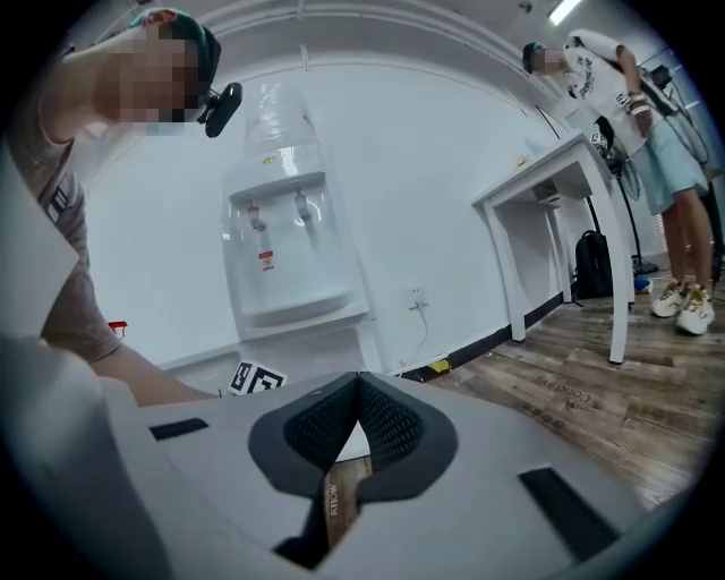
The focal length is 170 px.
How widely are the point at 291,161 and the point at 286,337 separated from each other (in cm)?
43.0

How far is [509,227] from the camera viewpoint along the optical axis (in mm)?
776

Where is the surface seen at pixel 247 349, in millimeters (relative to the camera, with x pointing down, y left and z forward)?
(138, 262, 333)

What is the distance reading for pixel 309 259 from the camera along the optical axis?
1.248 feet

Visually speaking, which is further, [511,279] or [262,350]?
[511,279]

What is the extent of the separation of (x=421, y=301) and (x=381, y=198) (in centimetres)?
47.4

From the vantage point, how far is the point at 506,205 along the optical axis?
72.3 centimetres

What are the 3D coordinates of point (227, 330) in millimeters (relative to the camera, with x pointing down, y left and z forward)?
(166, 544, 569)

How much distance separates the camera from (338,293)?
1.122 ft

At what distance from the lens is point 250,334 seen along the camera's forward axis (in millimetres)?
324

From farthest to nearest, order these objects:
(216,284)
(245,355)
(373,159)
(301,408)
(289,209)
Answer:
(373,159) > (216,284) > (289,209) > (245,355) > (301,408)

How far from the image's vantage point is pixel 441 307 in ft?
2.302

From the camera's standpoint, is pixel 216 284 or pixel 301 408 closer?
pixel 301 408

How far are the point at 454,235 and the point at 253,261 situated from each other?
0.808m

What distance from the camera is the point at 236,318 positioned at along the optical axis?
0.322 meters

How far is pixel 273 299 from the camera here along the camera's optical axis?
0.363 m

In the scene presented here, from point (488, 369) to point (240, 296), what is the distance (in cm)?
90.8
